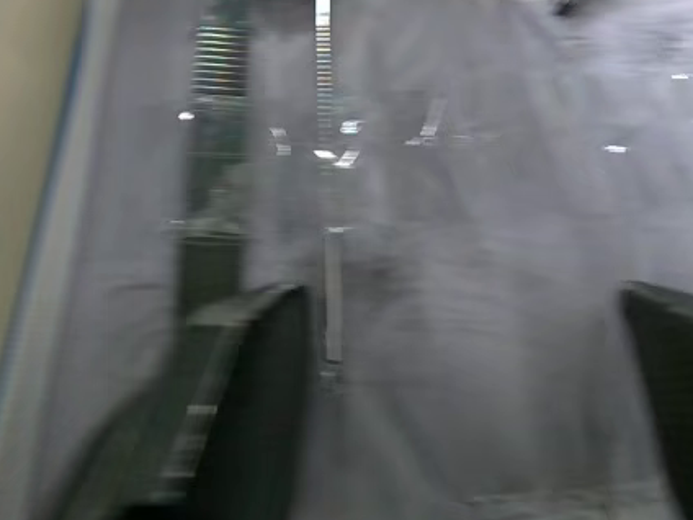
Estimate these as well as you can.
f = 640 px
### what is distance of the surface at (255, 363) to the camera
Answer in a sentence.
The distance from the camera to the surface at (255, 363) is 8.2 cm.

### What depth does the camera see the surface at (365, 354) at? Answer in a sentence.
Along the camera's viewing axis, the surface at (365, 354) is 10.6 cm out.

### I'm trying to figure out if the surface at (396, 268) or the surface at (378, 514) is closer to the camera. Which? Answer in a sentence.
The surface at (396, 268) and the surface at (378, 514) differ in depth, and the closer of them is the surface at (378, 514).

### What's the z-distance of the surface at (461, 134) from the camera? Tell me briefly.
The depth of the surface at (461, 134) is 12.9 cm.

### camera to the surface at (48, 329) distance pls
Answer in a sentence.
From the lens, the surface at (48, 329) is about 11.0 cm away.

### Is it more than 20 cm from the camera to the surface at (23, 311)?
no

